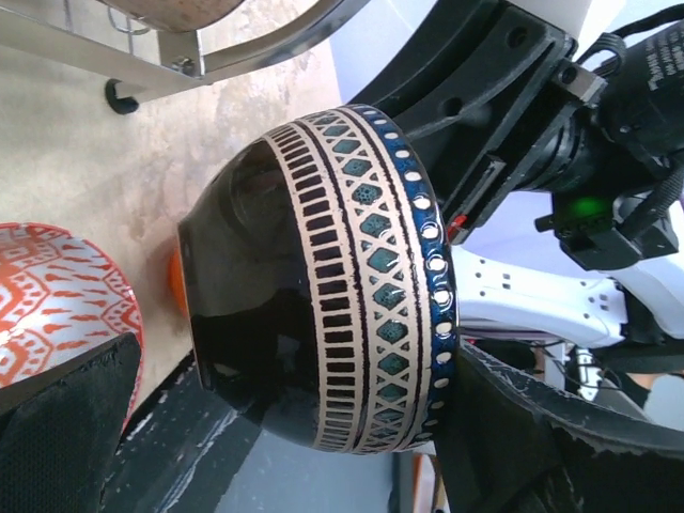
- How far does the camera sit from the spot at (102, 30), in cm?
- 27.9 centimetres.
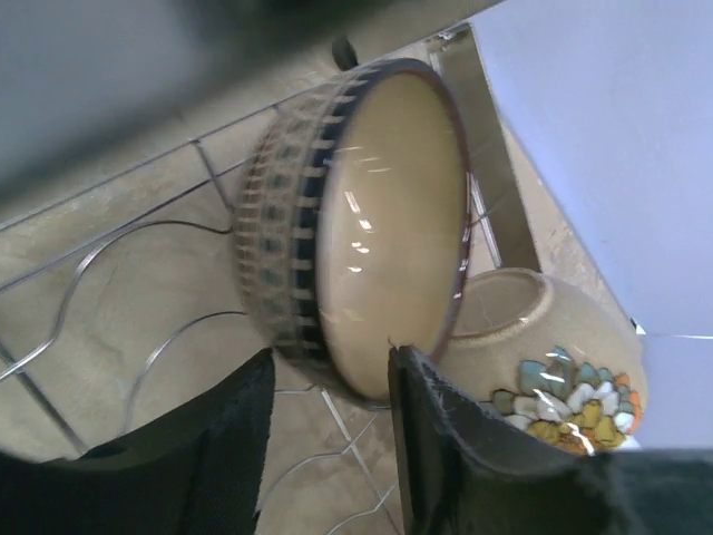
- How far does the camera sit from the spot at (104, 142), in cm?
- 19.3 centimetres.
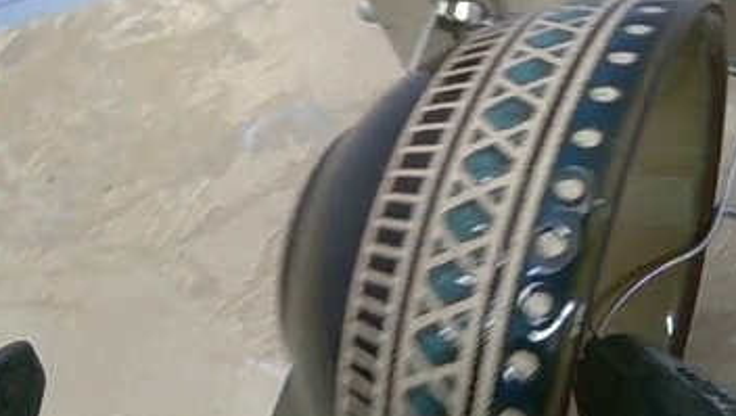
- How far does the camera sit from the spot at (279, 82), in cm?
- 31.0 centimetres.
